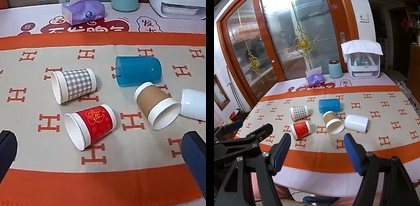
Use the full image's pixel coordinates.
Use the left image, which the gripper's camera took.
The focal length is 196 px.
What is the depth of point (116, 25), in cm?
67.8
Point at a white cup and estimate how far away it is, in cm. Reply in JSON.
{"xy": [200, 105], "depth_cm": 36.2}
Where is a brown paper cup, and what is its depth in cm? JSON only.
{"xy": [156, 105], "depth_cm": 34.9}
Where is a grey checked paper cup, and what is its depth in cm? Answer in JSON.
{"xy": [74, 85], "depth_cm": 39.9}
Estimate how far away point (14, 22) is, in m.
0.714
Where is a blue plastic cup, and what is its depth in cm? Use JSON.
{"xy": [138, 72], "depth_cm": 43.8}
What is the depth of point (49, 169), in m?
0.319
